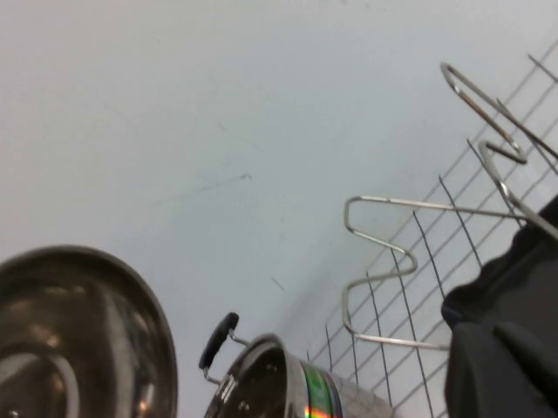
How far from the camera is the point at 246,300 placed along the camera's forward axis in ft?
2.242

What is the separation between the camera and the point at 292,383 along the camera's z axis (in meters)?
0.381

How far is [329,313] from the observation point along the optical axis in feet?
2.219

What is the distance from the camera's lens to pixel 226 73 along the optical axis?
0.517 m

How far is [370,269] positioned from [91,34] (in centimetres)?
39.8

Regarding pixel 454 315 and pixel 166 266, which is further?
pixel 166 266

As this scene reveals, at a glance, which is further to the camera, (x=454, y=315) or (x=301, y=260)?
(x=301, y=260)

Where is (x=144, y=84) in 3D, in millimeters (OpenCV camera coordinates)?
(-124, -128, 513)

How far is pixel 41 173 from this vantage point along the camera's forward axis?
0.561 meters

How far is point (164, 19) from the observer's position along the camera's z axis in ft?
1.581

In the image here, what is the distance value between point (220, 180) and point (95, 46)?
0.601 ft

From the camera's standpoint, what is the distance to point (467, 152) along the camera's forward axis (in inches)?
22.27

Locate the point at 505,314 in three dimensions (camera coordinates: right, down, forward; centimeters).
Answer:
(18.7, 8.0, 42.4)

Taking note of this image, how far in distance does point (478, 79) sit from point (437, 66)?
0.163ft

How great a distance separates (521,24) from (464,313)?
30.5 cm

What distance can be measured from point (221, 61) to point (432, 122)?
24.0 cm

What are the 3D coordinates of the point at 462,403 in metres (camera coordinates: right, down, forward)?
(0.026, 0.026, 0.073)

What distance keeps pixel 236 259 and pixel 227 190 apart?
0.100 metres

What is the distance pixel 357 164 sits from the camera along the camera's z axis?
589mm

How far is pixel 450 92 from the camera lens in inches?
22.29
